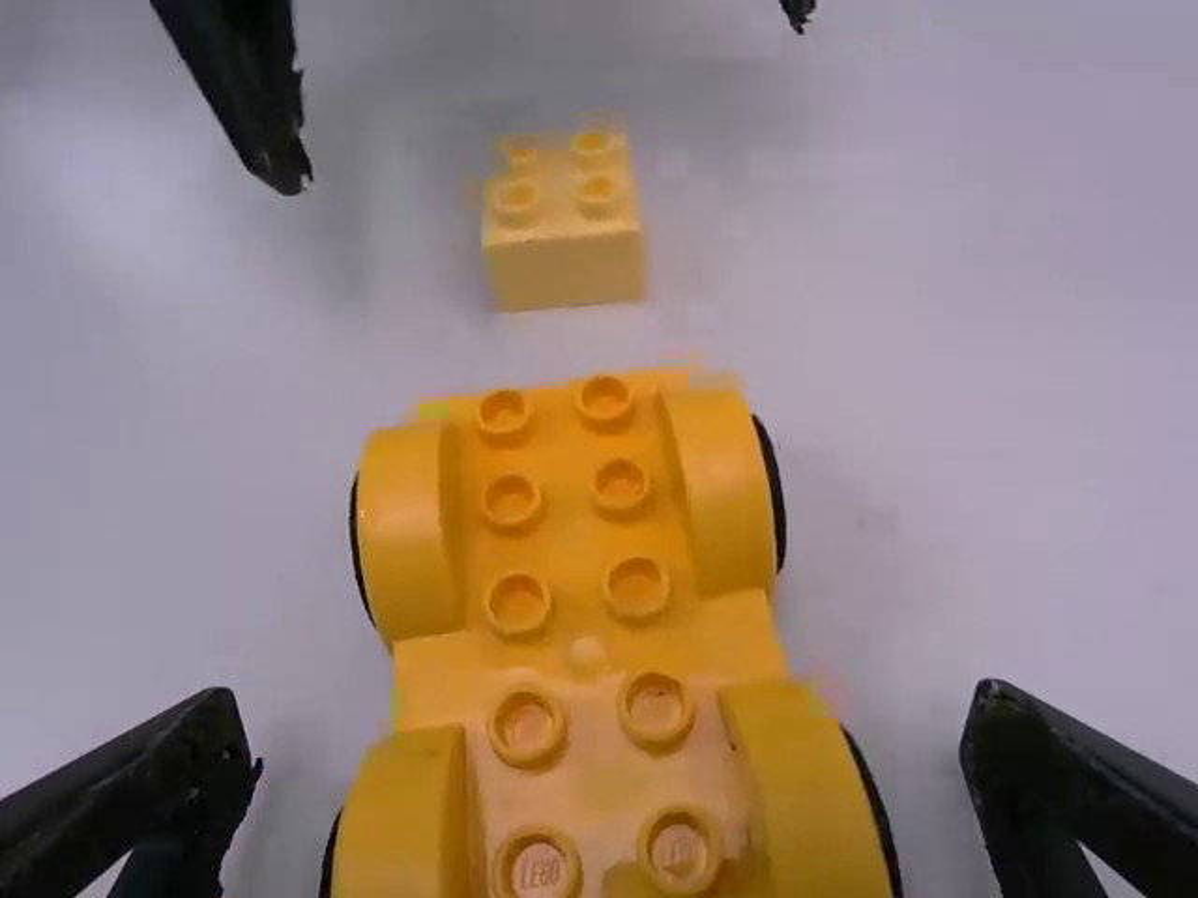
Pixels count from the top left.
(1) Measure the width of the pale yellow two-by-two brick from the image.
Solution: 3.2 cm.
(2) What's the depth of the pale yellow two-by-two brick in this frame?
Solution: 14.6 cm.
